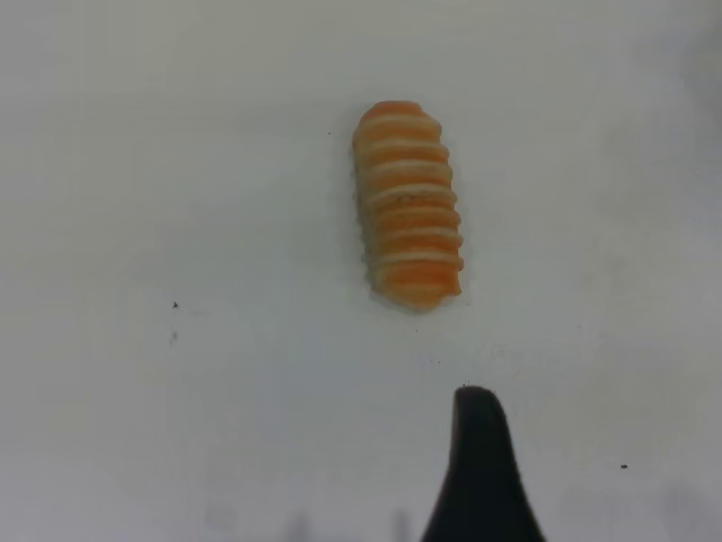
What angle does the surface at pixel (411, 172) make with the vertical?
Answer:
84 degrees.
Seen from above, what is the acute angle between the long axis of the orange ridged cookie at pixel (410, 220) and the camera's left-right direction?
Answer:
84 degrees.
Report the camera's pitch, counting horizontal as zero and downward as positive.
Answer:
68 degrees.
